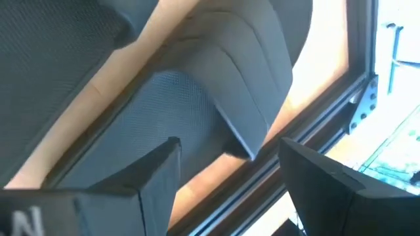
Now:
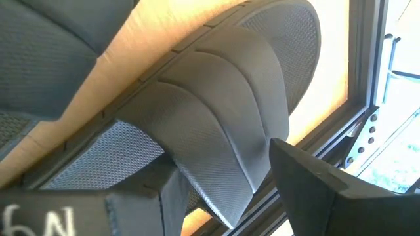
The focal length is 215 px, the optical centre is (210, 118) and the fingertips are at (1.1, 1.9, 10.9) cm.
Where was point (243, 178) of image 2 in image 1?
[262, 113]
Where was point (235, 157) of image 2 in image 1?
[253, 100]
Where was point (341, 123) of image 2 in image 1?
[343, 89]
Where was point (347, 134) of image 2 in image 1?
[349, 100]
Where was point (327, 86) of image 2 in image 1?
[328, 54]
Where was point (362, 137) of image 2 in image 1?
[363, 103]
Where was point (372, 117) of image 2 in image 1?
[372, 83]
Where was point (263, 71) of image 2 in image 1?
[266, 22]
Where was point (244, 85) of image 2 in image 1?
[251, 35]
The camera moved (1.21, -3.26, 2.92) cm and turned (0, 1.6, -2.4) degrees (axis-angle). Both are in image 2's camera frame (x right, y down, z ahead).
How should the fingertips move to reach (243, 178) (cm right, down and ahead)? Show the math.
Match in image 1: (262, 113)
Lens distortion: small
Corrected for the turn = (262, 113) rotated by (0, -1.6, 2.4) degrees = (256, 115)
Disparity in y = 115 - 178 = -63 px
Pixels from centre = 115 - 118 = -3 px
Depth = (focal length * move down - pixels from centre * move ahead) / disparity = (215 * (-3.26) - (-3) * 2.92) / (-63) = (-700.9 - (-8.76)) / (-63) = -692.14 / (-63) = 11.0 cm
Right of the camera = (x - centre x) * depth / focal length = (243 - 210) * 11.0 / 215 = 1.7 cm
Down from the camera = (y - centre y) * depth / focal length = (178 - 118) * 11.0 / 215 = 3.1 cm
Offset = (right, down, depth) - fingertips = (1.7, 3.1, 11.0) - (1.1, 1.9, 10.9) = (0.6, 1.2, 0.1) cm
Is that point where the fingertips would close? maybe
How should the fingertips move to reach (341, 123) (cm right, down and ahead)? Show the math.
Match in image 1: (343, 89)
Lens distortion: small
Corrected for the turn = (343, 89) rotated by (0, -1.6, 2.4) degrees = (336, 95)
Disparity in y = 95 - 123 = -28 px
Pixels from centre = 95 - 118 = -23 px
Depth = (focal length * move down - pixels from centre * move ahead) / disparity = (215 * (-3.26) - (-23) * 2.92) / (-28) = (-700.9 - (-67.16)) / (-28) = -633.74 / (-28) = 22.6 cm
Right of the camera: about 14.0 cm
Down from the camera: about 0.5 cm
Offset = (right, down, depth) - fingertips = (14.0, 0.5, 22.6) - (1.1, 1.9, 10.9) = (12.9, -1.4, 11.7) cm
Is that point where the fingertips would close? no
